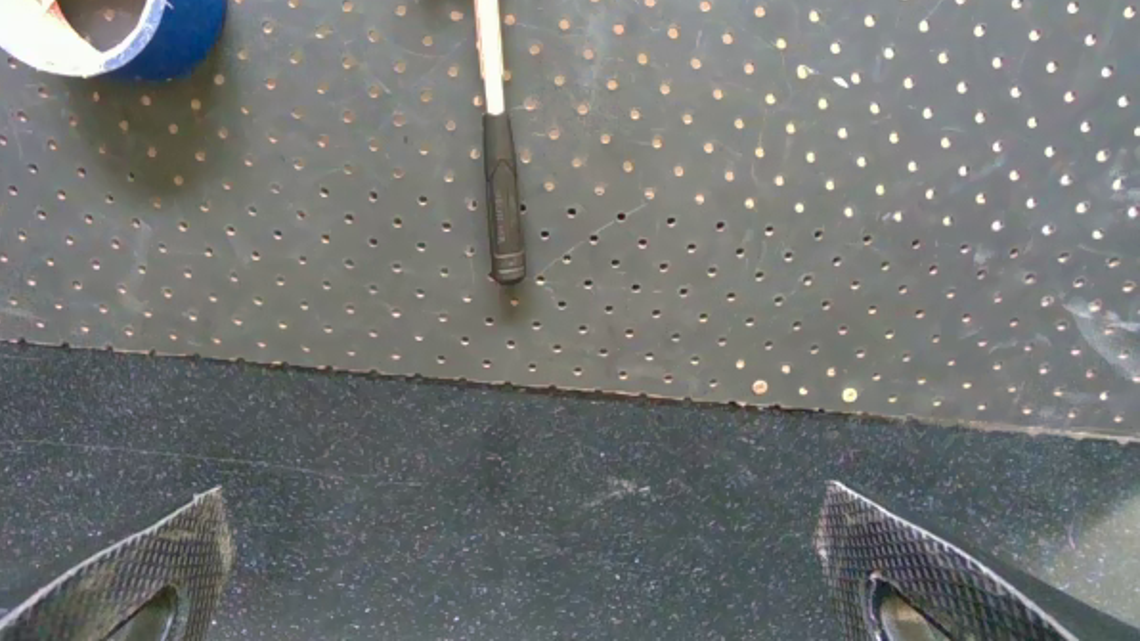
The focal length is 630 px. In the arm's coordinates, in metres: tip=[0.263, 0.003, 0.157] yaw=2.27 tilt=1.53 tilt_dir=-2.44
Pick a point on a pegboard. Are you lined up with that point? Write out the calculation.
Pegboard: pixel (827, 131)
Spot straight below the gripper: below the picture
Offset right in the picture ≈ 0.143 m
Offset up in the picture ≈ 0.237 m
Picture right, in the arm's axes = (cos(yaw), sin(yaw)) = (cos(2.27), sin(2.27)) = (-0.644, 0.765)
Picture up, in the arm's axes = (-sin(yaw), cos(yaw)) = (-0.765, -0.644)
Move = offset right × picture right + offset up × picture up = 0.143 × (-0.644, 0.765) + 0.237 × (-0.765, -0.644) = (-0.273, -0.043) m
Target = tip + move = (0.263, 0.003) + (-0.273, -0.043) = (-0.010, -0.040) m
Distance to move = √((-0.273)² + (-0.043)²) = 0.276 m
Lined up (within 0.02 m)? 0.276 ≥ 0.02, so no
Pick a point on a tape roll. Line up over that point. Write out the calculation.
Tape roll: pixel (88, 20)
Spot straight below the gripper: below the picture
Offset right in the picture ≈ -0.217 m
Offset up in the picture ≈ 0.252 m
Picture right, in the arm's axes = (cos(yaw), sin(yaw)) = (cos(2.27), sin(2.27)) = (-0.644, 0.765)
Picture up, in the arm's axes = (-sin(yaw), cos(yaw)) = (-0.765, -0.644)
Move = offset right × picture right + offset up × picture up = -0.217 × (-0.644, 0.765) + 0.252 × (-0.765, -0.644) = (-0.053, -0.328) m
Target = tip + move = (0.263, 0.003) + (-0.053, -0.328) = (0.210, -0.325) m
Distance to move = √((-0.053)² + (-0.328)²) = 0.332 m
Lined up before moving (within 0.02 m)? 0.332 ≥ 0.02, so no
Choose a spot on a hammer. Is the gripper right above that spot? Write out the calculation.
Hammer: pixel (500, 144)
Spot straight below the gripper: below the picture
Offset right in the picture ≈ -0.015 m
Offset up in the picture ≈ 0.237 m
Picture right, in the arm's axes = (cos(yaw), sin(yaw)) = (cos(2.27), sin(2.27)) = (-0.644, 0.765)
Picture up, in the arm's axes = (-sin(yaw), cos(yaw)) = (-0.765, -0.644)
Move = offset right × picture right + offset up × picture up = -0.015 × (-0.644, 0.765) + 0.237 × (-0.765, -0.644) = (-0.172, -0.164) m
Target = tip + move = (0.263, 0.003) + (-0.172, -0.164) = (0.091, -0.161) m
Distance to move = √((-0.172)² + (-0.164)²) = 0.238 m
Lined up (within 0.02 m)? 0.238 ≥ 0.02, so no
